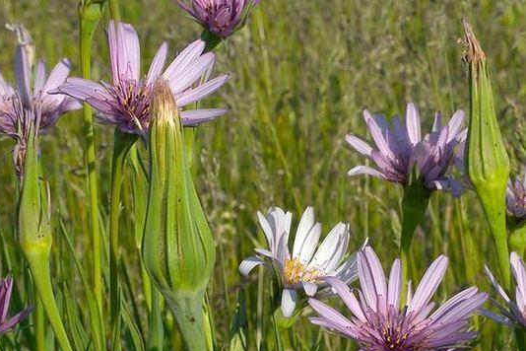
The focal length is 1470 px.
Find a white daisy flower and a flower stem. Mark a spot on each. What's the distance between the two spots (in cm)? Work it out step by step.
White daisy flower: at (302, 255), depth ≈ 54.7 cm
Flower stem: at (115, 260), depth ≈ 50.6 cm
Gap across the image ≈ 6.6 cm
Depth gap = 54.7 - 50.6 = 4.1 cm
Distance = √(gap across the image² + depth gap²) = √(6.6² + 4.1²) = 7.8 cm
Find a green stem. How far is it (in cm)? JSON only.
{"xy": [61, 337], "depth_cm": 45.1}
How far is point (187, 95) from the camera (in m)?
0.510
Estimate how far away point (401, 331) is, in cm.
46.9
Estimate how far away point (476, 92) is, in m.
0.467
